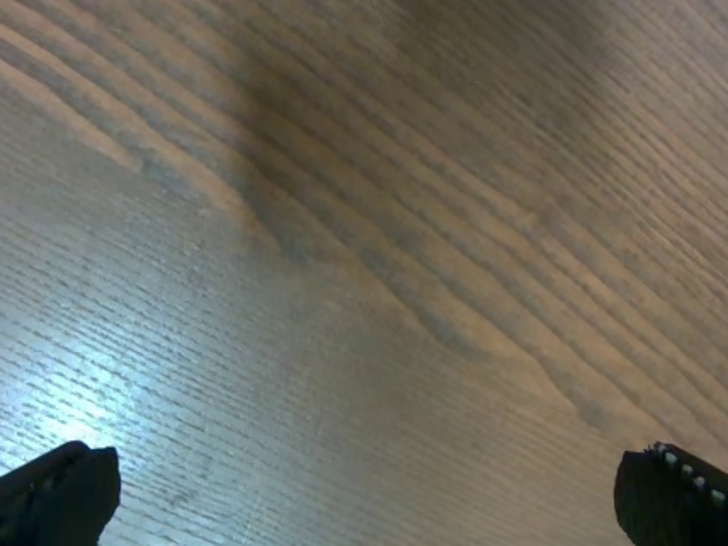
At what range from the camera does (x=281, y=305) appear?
227 millimetres

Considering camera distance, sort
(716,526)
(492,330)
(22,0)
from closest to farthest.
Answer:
(716,526)
(22,0)
(492,330)

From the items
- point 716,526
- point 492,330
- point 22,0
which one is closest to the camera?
point 716,526

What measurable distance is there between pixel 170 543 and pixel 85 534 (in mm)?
161

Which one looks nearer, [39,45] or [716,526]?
[716,526]

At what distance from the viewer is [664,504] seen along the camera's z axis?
0.083m

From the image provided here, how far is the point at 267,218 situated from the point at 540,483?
7.02 inches

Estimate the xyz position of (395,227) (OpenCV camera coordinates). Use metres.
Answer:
(0.013, -0.019, 0.233)

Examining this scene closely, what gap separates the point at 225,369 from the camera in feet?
0.739

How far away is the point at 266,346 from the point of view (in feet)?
0.746

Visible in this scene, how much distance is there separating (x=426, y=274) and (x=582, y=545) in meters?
0.162

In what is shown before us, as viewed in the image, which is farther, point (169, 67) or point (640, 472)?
point (169, 67)

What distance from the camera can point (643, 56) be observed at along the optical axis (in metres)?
0.247

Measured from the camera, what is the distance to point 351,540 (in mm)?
245

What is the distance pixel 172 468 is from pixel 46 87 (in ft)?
0.504

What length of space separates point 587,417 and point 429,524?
0.091 meters

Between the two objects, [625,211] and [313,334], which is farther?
[625,211]

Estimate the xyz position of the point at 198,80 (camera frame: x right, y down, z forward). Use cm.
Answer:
(-6.3, -7.3, 21.1)

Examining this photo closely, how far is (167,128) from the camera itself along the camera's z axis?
0.210 meters

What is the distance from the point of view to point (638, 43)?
24.6 cm

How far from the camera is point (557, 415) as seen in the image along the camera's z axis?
259mm

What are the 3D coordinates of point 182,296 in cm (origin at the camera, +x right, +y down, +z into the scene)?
(-7.1, 0.9, 21.8)

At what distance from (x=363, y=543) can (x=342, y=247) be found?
0.440 feet
